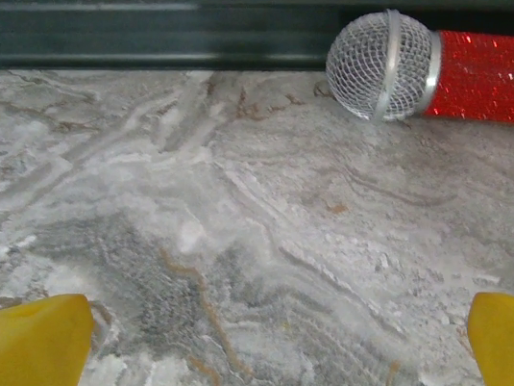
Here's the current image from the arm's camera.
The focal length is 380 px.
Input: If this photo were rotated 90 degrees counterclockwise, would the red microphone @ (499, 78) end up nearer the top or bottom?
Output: top
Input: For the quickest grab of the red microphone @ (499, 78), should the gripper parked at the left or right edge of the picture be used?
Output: right
